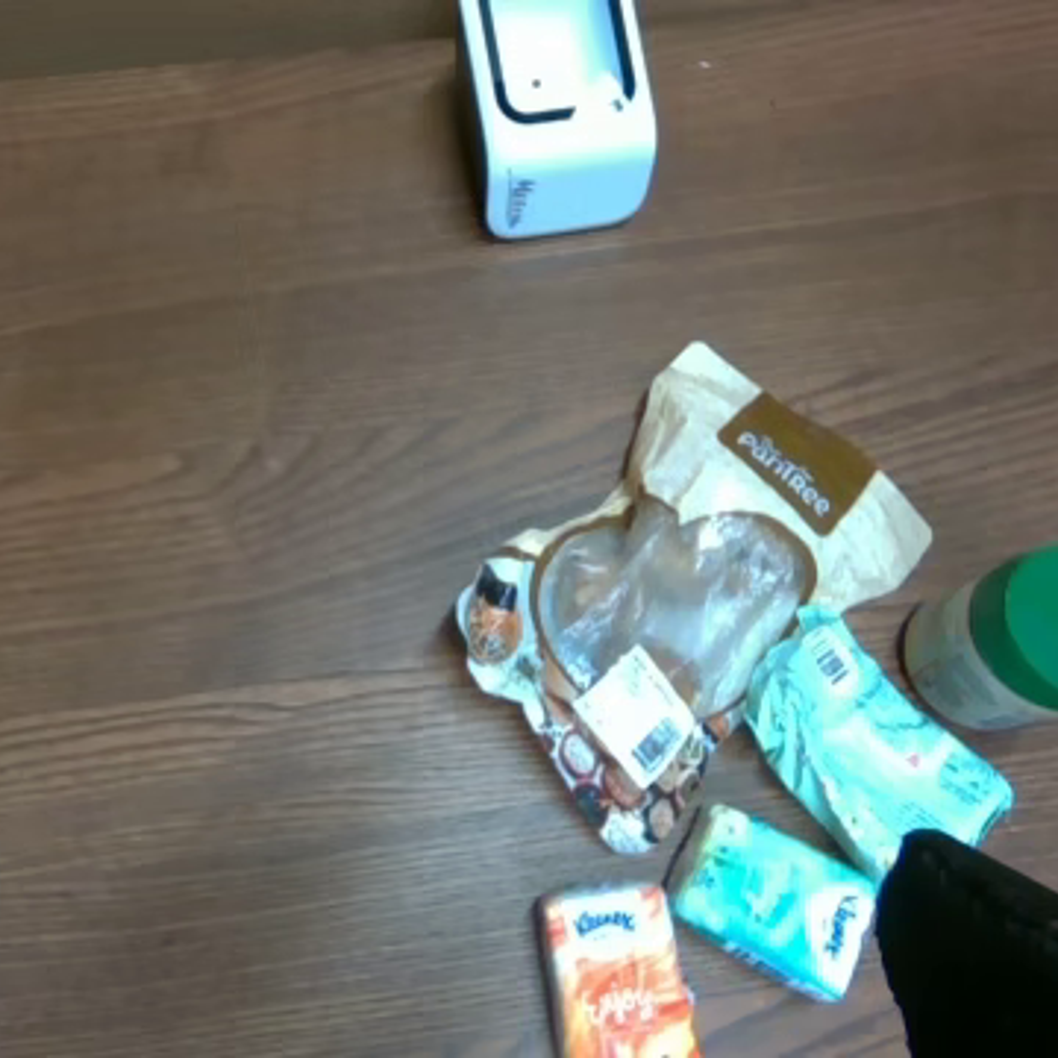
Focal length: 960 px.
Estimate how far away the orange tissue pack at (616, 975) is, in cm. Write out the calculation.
Actual size ≈ 5.6 cm
Edge pixels: (547, 985), (681, 966)
Size in pixels = √((681 − 547)² + (985 − 966)²) = 135 px
Distance = focal length × actual size / size in pixels = 960 × 5.6 / 135 = 39.8 cm
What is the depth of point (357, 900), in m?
0.412
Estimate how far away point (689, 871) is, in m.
0.397
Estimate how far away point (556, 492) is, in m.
0.479
